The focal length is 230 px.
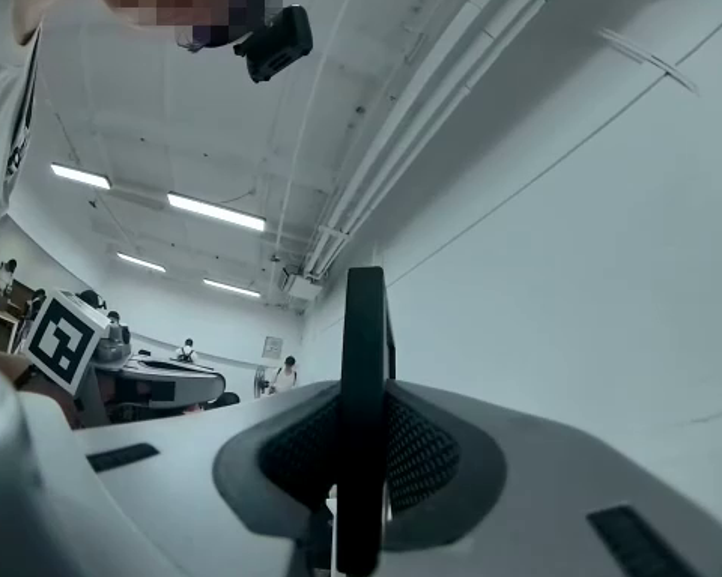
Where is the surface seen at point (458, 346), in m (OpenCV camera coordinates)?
(0.507, 0.308, 1.130)

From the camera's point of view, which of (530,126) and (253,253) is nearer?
(530,126)

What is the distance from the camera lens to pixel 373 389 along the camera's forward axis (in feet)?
0.316

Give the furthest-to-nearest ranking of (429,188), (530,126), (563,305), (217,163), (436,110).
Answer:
(217,163)
(429,188)
(436,110)
(530,126)
(563,305)

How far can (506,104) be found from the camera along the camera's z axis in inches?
39.62

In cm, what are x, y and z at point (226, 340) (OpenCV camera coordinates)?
(-330.2, 130.4, 511.1)

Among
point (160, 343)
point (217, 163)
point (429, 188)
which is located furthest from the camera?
point (160, 343)

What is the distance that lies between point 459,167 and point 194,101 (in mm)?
2971

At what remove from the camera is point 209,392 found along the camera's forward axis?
210 mm

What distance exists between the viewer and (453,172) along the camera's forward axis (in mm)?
1444

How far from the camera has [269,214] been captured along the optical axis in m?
3.412

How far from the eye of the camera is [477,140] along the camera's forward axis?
1.237 metres

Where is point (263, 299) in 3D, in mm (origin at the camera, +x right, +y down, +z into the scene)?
(-2511, 308, 5659)

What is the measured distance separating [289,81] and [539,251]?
8.572 feet

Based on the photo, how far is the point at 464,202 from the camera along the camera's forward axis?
129.9 centimetres

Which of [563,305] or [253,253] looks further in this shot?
[253,253]

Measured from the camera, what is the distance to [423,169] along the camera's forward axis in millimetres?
1856

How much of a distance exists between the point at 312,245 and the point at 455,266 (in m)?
2.441

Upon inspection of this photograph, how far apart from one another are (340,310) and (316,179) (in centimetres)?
182.6

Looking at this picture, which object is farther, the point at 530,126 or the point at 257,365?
the point at 257,365

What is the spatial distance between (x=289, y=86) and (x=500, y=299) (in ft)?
8.718

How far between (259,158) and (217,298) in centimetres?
409.6

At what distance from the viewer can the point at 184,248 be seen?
4.193m
